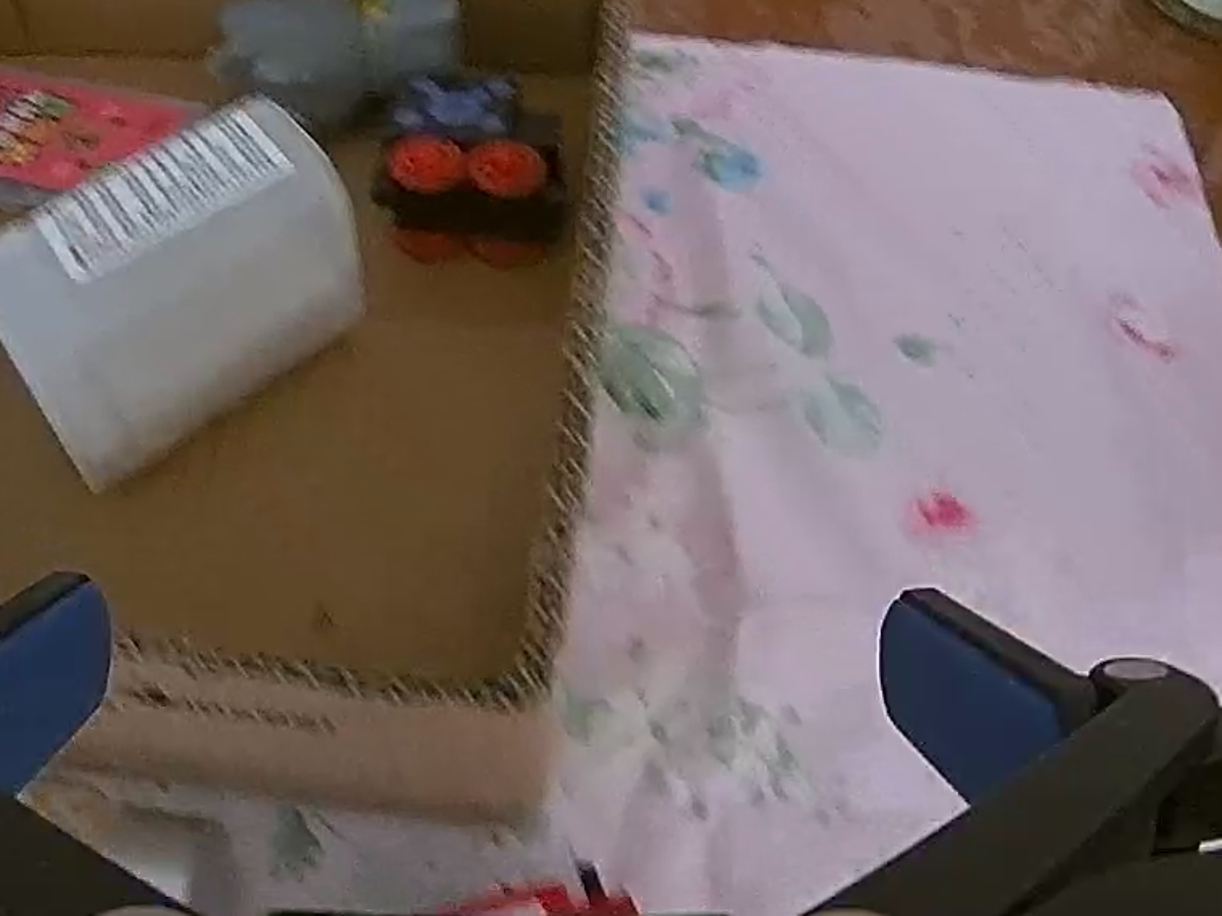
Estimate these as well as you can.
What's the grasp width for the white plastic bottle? 3.2 in
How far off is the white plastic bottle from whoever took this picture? 9.7 in
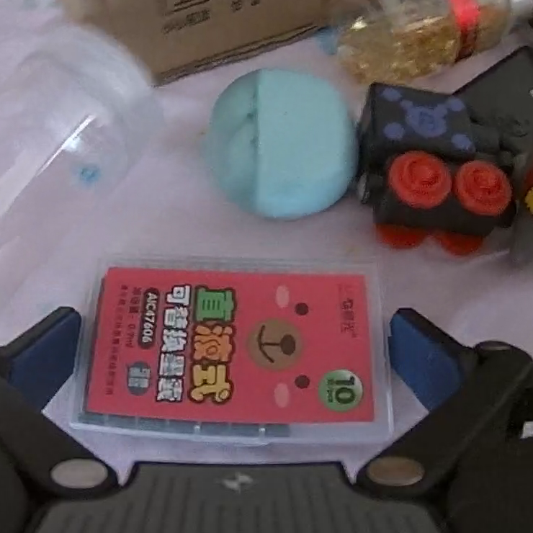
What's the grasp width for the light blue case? 2.0 in
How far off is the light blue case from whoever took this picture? 6.6 in
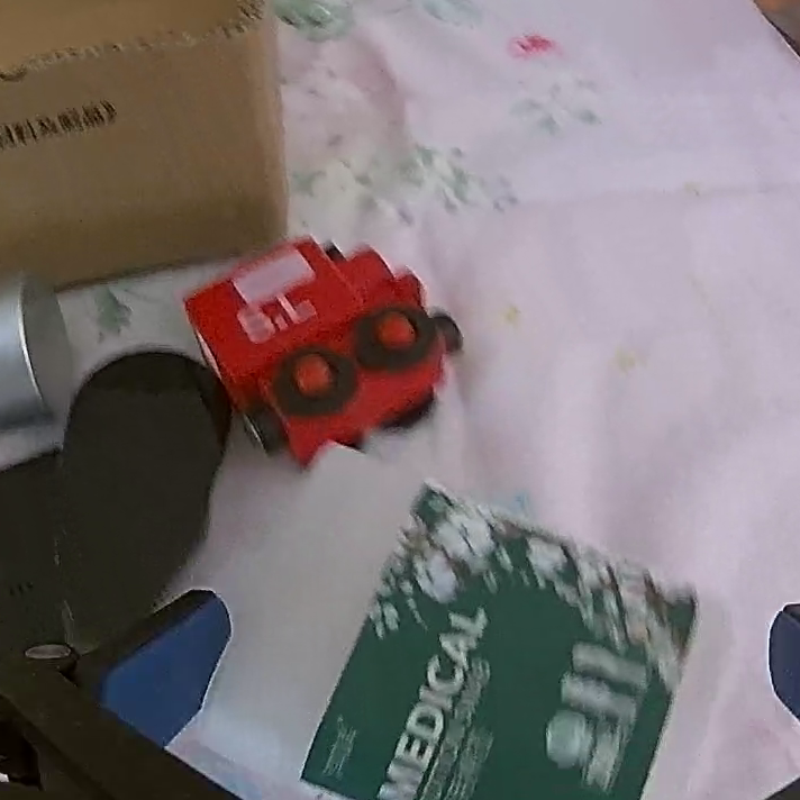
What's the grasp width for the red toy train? 2.0 in
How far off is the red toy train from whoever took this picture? 7.3 in
